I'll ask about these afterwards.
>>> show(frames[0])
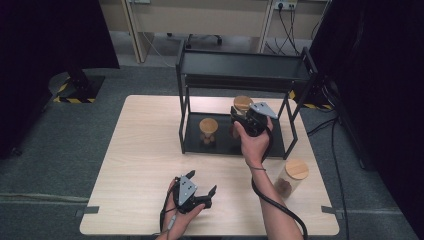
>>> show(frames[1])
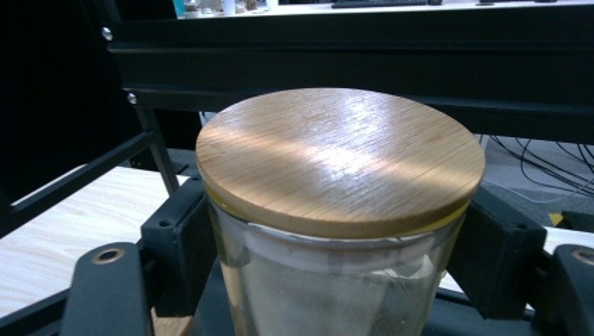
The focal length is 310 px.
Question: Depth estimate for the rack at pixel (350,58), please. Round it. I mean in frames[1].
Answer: 7 inches

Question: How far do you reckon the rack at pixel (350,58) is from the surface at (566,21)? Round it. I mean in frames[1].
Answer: 4 inches

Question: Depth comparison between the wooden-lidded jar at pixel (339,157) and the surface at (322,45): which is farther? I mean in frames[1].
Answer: the surface at (322,45)

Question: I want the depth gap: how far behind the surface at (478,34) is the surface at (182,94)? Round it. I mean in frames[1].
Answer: 3 inches

